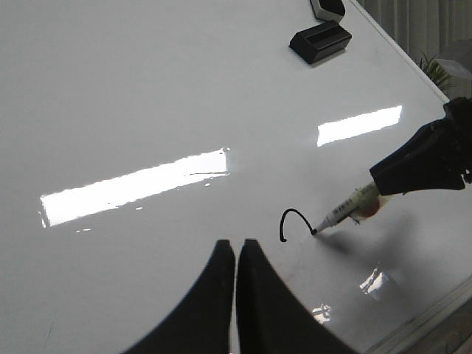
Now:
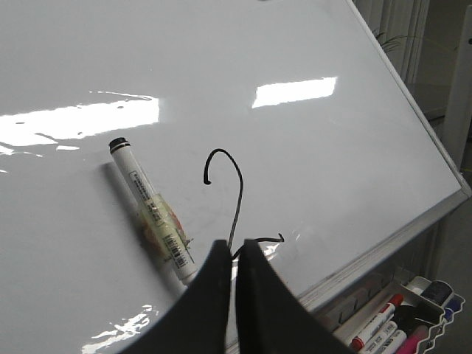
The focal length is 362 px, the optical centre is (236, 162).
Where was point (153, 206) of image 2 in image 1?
hidden
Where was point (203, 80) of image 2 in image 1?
[270, 150]
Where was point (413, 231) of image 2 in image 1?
out of view
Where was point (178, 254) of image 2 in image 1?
hidden
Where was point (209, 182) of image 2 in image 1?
[285, 240]
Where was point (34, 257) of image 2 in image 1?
[158, 314]
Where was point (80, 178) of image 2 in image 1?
[184, 247]
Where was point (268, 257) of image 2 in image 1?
[346, 305]
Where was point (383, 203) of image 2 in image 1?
[459, 244]
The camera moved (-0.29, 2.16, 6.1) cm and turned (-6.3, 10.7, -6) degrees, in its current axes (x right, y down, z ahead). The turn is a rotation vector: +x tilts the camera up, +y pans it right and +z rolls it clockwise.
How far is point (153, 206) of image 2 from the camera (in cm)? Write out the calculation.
Same point in image 1: hidden, so can't triangulate
Depth by eye ≈ 26.2 cm
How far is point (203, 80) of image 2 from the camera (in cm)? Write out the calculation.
Same point in image 1: (270, 150)
Lens distortion: small
Corrected for the turn = (270, 150) rotated by (6.3, -10.7, 6) degrees = (205, 110)
Disparity in y = 110 − 80 = 30 px
Pixels from centre = 110 − 162 = -52 px
Depth = (focal length × move down − pixels from centre × move ahead) ÷ disparity = (362 × 2.16 − (-52) × 6.1) ÷ 30 = (781.92 − (-317.2)) ÷ 30 = 1099.12 ÷ 30 = 36.6 cm
